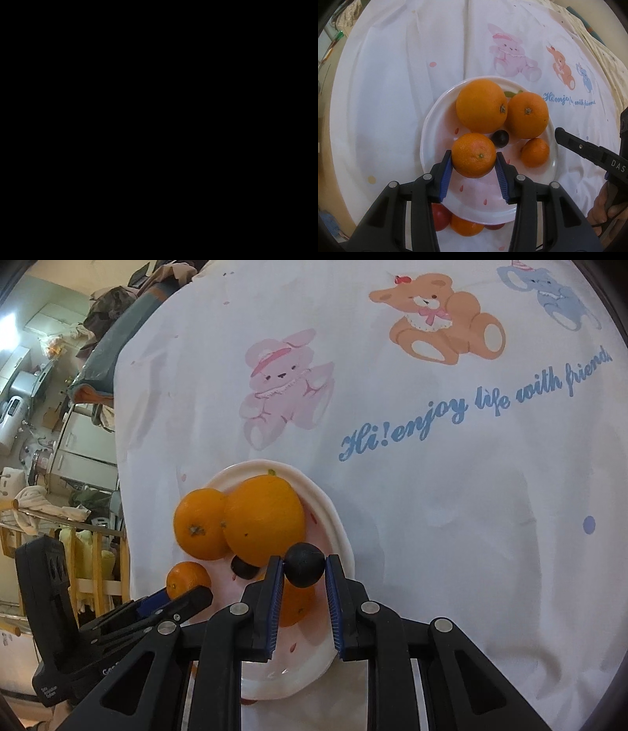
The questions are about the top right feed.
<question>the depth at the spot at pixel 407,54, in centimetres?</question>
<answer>About 14.1 centimetres.</answer>
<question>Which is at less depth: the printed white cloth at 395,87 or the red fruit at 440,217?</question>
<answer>That's the red fruit.</answer>
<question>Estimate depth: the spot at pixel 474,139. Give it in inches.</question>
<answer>Its depth is about 4.2 inches.</answer>
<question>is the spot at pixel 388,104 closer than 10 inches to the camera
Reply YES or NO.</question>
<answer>YES</answer>
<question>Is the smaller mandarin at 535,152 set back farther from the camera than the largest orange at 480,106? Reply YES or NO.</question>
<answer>YES</answer>
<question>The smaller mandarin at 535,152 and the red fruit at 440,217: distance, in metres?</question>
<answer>Estimated: 0.140 metres.</answer>
